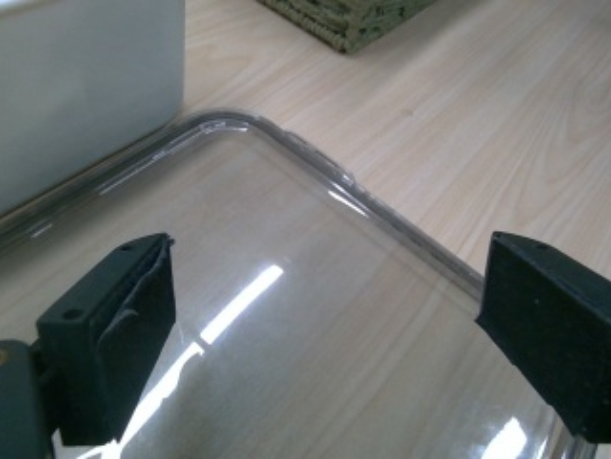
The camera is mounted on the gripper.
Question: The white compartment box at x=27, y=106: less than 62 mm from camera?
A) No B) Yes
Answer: A

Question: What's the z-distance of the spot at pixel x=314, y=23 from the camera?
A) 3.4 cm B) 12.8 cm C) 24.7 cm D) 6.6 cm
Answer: C

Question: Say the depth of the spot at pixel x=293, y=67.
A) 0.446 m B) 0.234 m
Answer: B

